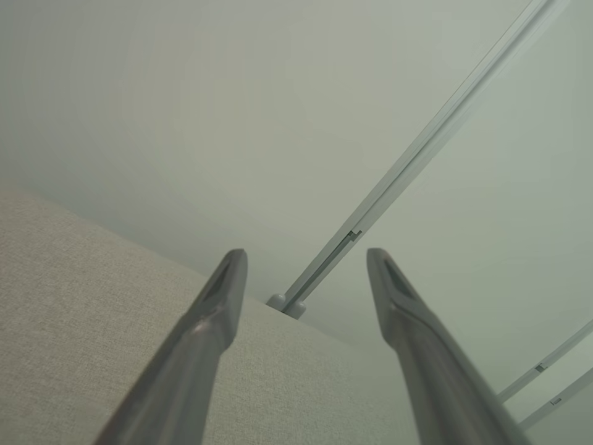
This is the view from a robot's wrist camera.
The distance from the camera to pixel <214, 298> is 8.6cm.
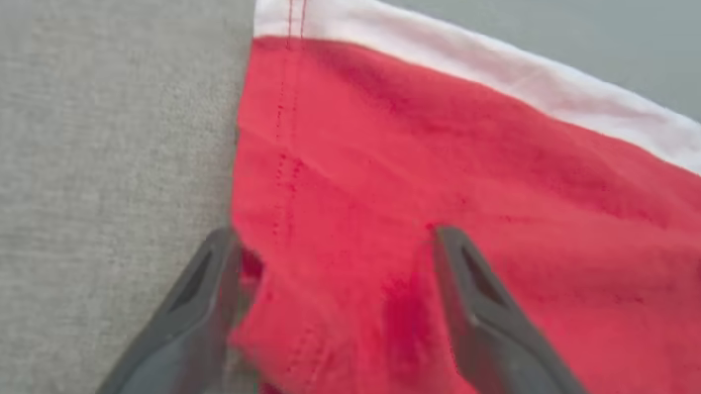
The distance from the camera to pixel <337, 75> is 17.2cm.
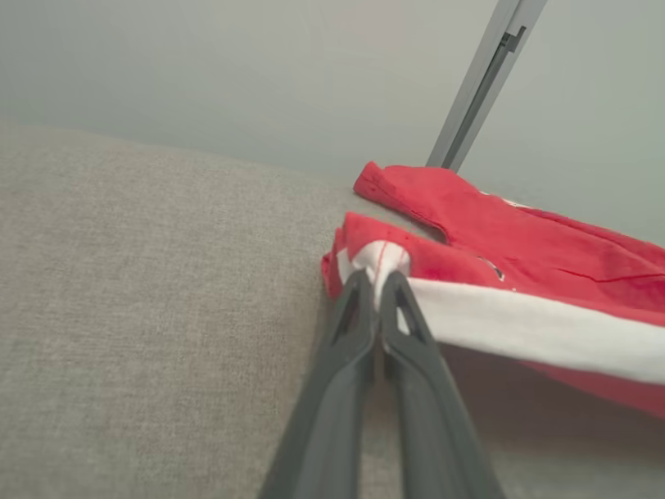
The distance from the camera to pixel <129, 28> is 49.3cm.
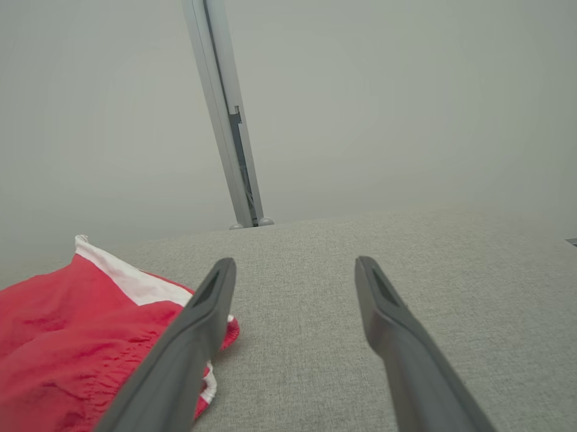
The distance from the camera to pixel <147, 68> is 58.9cm.
